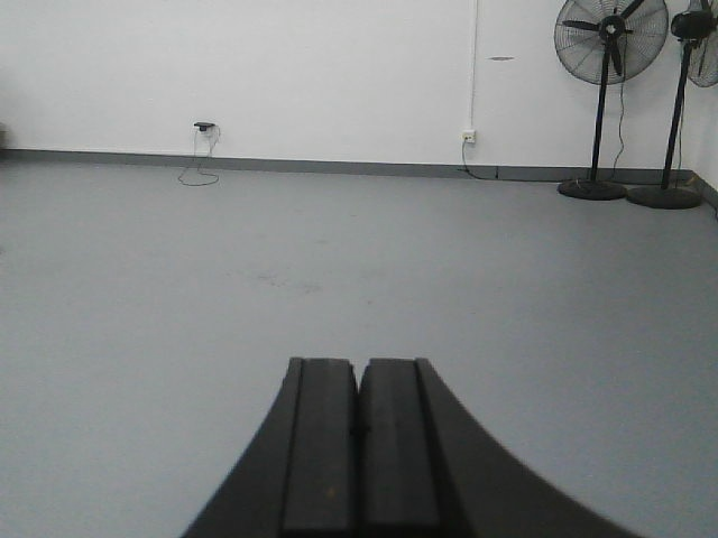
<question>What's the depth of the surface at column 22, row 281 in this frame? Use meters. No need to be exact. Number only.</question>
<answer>2.5</answer>
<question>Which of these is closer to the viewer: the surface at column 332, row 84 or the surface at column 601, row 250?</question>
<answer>surface at column 601, row 250</answer>
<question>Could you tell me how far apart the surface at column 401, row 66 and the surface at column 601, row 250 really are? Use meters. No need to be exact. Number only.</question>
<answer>1.9</answer>
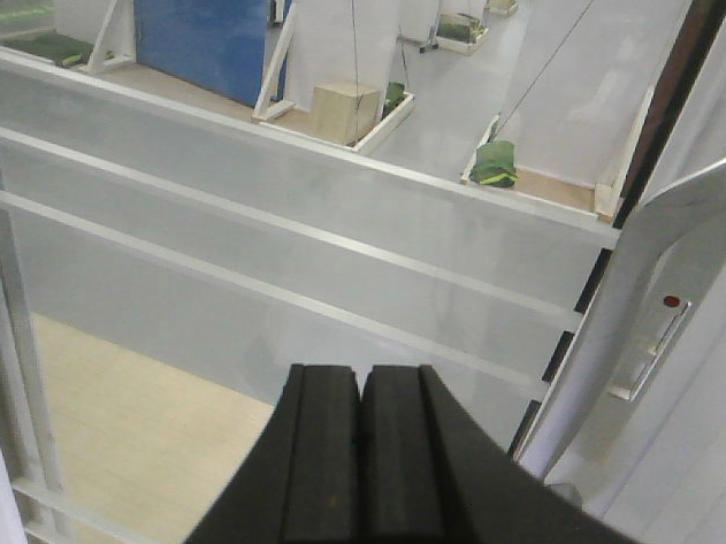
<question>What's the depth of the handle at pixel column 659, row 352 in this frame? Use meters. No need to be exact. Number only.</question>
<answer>0.4</answer>
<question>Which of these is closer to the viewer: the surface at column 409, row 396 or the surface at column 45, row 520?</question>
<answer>surface at column 409, row 396</answer>
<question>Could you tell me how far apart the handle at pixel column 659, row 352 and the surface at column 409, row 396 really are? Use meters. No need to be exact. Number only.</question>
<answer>0.3</answer>
